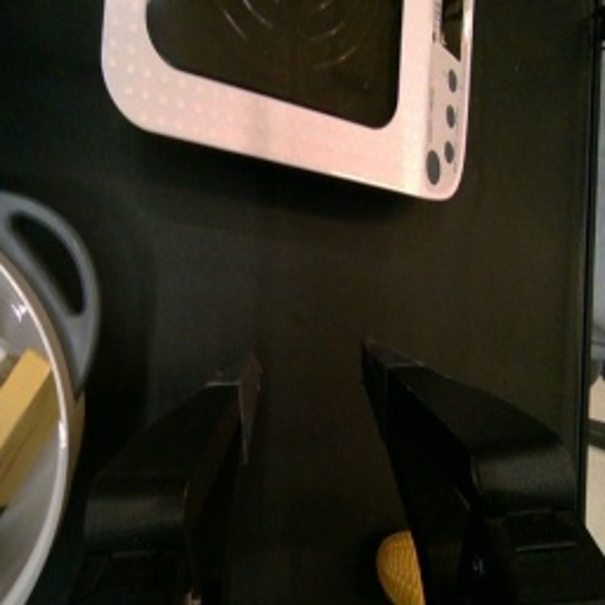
the point at column 301, row 261 or the point at column 270, row 133 in front - The point at column 270, row 133
the point at column 315, row 577 distance to camera - 200 millimetres
range to the point at column 343, row 419 - 203 millimetres
spatial distance the point at column 315, row 577 to the point at column 107, row 414 - 125 millimetres
the point at column 90, row 64 to the point at column 343, row 419 straight line - 175 millimetres
point-to-point distance the point at column 93, row 83–the point at column 301, row 261 - 110 millimetres
distance from camera to the point at column 90, row 64 - 158 millimetres
